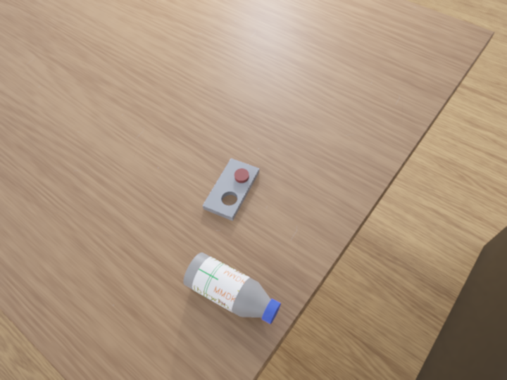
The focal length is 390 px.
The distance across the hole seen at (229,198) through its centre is 2.7 centimetres.
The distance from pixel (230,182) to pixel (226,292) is 19.8 centimetres.
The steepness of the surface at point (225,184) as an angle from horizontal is 0 degrees.
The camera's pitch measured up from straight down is 31 degrees.
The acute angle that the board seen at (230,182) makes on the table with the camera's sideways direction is 65 degrees.
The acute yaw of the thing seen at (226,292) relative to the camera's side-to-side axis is 29 degrees.
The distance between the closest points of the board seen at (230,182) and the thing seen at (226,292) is 7.7 centimetres.
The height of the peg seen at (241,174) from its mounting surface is 0.8 centimetres.
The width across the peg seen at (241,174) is 2.5 centimetres.
